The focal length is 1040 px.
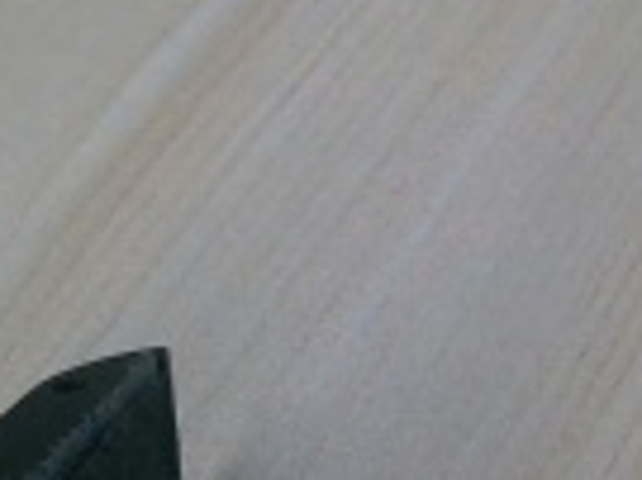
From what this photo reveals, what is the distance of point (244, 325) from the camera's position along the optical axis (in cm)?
11.8

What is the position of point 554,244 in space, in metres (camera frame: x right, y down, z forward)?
(0.027, 0.001, 0.119)

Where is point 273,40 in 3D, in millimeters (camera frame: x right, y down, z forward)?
(-6, -26, 143)

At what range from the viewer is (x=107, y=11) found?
0.149 meters

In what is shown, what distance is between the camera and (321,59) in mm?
140

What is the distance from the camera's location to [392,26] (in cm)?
14.2

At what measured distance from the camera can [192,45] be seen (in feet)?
0.472

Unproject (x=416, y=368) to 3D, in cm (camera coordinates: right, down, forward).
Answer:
(1.1, 1.4, 11.2)

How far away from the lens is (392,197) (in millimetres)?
126

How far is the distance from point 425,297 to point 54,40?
0.210 ft

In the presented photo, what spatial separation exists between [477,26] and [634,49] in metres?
0.021

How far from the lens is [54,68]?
0.474 ft

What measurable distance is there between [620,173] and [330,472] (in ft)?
0.167

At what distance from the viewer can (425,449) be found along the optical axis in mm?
107

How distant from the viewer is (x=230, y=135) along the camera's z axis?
13.4cm

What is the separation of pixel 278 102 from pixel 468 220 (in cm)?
3.0

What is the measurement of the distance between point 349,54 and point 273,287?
0.120 ft
